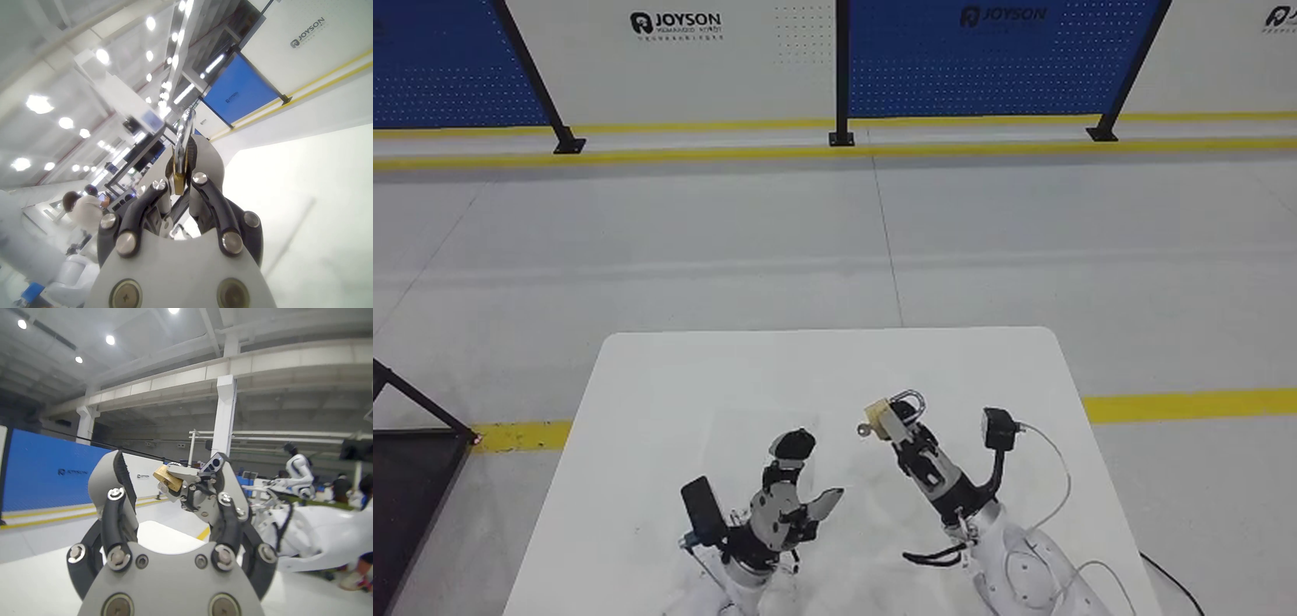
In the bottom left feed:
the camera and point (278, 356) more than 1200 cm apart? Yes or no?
no
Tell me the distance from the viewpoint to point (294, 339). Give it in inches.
199.6 in
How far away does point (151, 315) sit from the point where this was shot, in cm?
495.0 cm
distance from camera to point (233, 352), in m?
5.765 m
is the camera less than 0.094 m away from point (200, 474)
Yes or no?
no
